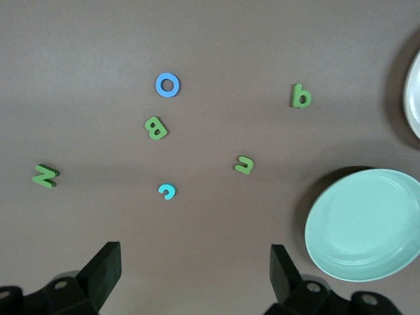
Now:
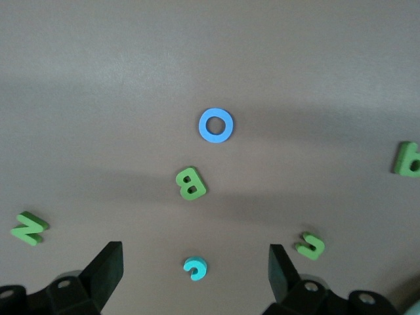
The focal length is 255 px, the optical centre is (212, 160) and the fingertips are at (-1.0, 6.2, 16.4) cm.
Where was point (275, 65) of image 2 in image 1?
[202, 39]
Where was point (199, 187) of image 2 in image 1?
[162, 130]
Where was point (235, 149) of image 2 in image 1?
[183, 101]
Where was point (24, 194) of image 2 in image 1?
[39, 150]
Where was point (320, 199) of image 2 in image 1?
[246, 130]
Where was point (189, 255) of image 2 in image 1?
[161, 182]
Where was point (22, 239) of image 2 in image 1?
[41, 184]
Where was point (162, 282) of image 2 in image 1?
[145, 204]
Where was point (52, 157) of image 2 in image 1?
[56, 121]
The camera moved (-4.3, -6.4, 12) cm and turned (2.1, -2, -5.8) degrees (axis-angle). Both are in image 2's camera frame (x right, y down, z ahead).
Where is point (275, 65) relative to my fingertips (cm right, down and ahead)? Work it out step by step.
Match in image 1: (202, 39)
Lens distortion: small
Corrected for the turn = (202, 39) rotated by (-2.1, 2, 5.8) degrees = (223, 50)
Disparity in x = 223 - 275 = -52 px
Pixels from centre = 223 - 212 = 11 px
Depth = (focal length × move right - pixels from centre × move ahead) / disparity = (255 × (-4.3) - 11 × 12) / (-52) = (-1096.5 - 132) / (-52) = -1228.5 / (-52) = 23.6 cm
Right of the camera = (x - centre x) × depth / focal length = (275 - 212) × 23.6 / 255 = 5.8 cm
Down from the camera = (y - centre y) × depth / focal length = (65 - 160) × 23.6 / 255 = -8.8 cm
From the fingertips = (right, down, depth) - fingertips = (5.8, -8.8, 23.6) - (-1.0, 6.2, 16.4) = (6.8, -15.0, 7.2) cm
Would closing now pinch that exact spot? no
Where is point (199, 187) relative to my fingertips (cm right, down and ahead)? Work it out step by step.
Match in image 1: (162, 130)
Lens distortion: small
Corrected for the turn = (162, 130) rotated by (-2.1, 2, 5.8) degrees = (174, 135)
Disparity in y = 135 - 187 = -52 px
Pixels from centre = 135 - 160 = -25 px
Depth = (focal length × move down - pixels from centre × move ahead) / disparity = (255 × (-6.4) - (-25) × 12) / (-52) = (-1632 - (-300)) / (-52) = -1332 / (-52) = 25.6 cm
Right of the camera = (x - centre x) × depth / focal length = (199 - 212) × 25.6 / 255 = -1.3 cm
Down from the camera = (y - centre y) × depth / focal length = (187 - 160) × 25.6 / 255 = 2.7 cm
From the fingertips = (right, down, depth) - fingertips = (-1.3, 2.7, 25.6) - (-1.0, 6.2, 16.4) = (-0.3, -3.5, 9.2) cm
Would closing now pinch that exact spot? no
